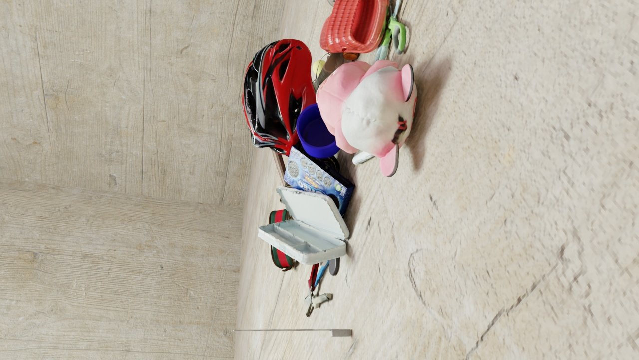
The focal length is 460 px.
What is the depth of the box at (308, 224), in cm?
84.5
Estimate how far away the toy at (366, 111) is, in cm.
62.8
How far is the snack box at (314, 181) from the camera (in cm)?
84.8
